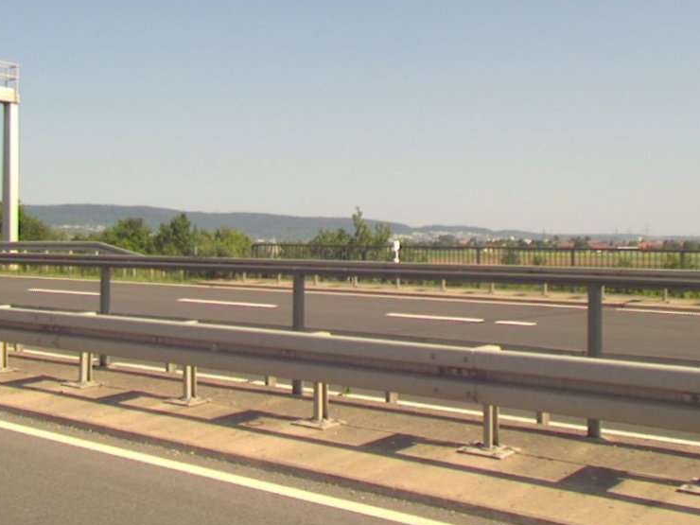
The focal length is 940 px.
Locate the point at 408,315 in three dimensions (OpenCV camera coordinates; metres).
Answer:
(1.12, 0.99, 18.46)

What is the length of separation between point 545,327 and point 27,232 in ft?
98.6

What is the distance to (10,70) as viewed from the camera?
35.9m

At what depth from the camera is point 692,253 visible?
66.1 feet

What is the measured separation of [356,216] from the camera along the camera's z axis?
3306 cm

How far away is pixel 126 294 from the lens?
80.5 feet

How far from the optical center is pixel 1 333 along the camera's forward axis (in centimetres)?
824

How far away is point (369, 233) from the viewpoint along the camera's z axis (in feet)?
109

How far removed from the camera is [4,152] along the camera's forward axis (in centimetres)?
3567

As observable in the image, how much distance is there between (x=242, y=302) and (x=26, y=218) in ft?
74.8

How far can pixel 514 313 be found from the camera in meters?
18.7

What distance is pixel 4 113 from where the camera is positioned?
117 ft

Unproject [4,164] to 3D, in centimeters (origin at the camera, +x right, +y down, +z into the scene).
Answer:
(-1333, -369, 3570)

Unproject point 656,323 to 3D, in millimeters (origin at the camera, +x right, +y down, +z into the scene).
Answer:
(5388, 1013, 17010)

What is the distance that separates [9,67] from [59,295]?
49.1ft

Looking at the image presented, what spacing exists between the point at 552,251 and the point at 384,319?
624cm

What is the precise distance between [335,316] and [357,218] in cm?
1500
